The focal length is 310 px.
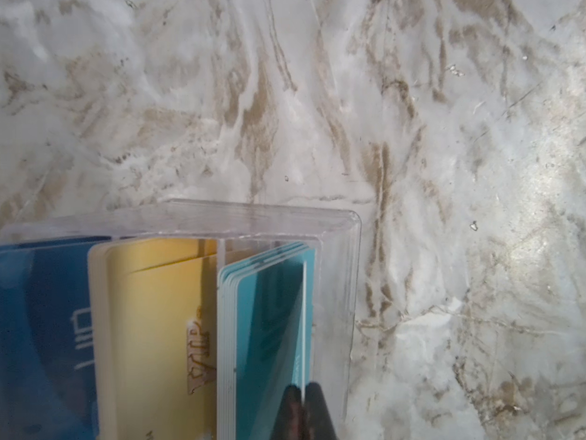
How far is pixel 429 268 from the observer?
0.489ft

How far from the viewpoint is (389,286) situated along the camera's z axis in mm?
153

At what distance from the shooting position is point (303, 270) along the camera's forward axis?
0.447 feet

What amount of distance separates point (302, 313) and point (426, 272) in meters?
0.062

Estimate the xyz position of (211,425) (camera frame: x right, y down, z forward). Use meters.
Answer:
(-0.033, 0.078, 0.129)

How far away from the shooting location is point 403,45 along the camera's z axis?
134mm

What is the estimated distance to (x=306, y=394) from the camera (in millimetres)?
88

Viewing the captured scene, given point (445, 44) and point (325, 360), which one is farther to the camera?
point (325, 360)

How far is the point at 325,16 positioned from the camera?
136 mm

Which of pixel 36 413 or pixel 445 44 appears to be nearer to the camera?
pixel 36 413

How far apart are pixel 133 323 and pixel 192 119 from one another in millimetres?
89

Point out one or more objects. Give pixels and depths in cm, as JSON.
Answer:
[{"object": "blue card", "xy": [32, 343], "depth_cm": 10.3}]

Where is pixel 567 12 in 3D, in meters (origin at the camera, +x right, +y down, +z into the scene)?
(0.111, -0.079, 0.125)

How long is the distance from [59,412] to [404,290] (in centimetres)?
14.4

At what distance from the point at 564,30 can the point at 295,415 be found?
16.9 cm

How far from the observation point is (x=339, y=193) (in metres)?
0.148

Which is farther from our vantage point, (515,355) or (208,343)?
(515,355)

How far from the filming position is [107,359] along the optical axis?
101 millimetres
